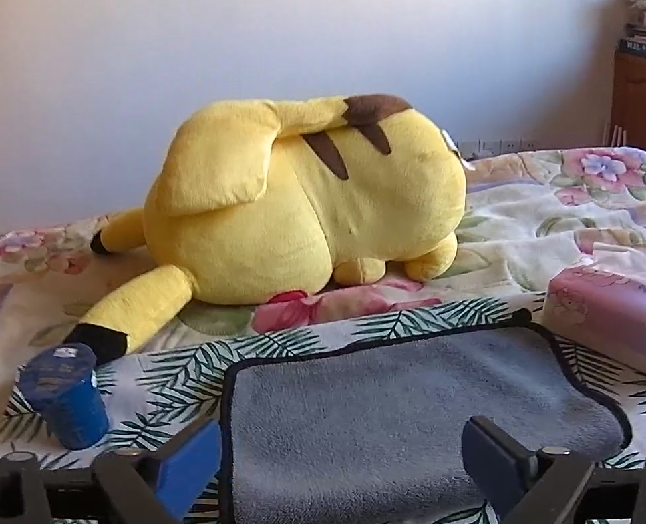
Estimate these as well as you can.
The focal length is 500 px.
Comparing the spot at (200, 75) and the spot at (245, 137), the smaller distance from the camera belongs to the spot at (245, 137).
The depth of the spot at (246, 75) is 1.41 m.
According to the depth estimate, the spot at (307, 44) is 1.40 m from the camera.
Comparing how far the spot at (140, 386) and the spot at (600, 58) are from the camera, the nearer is the spot at (140, 386).
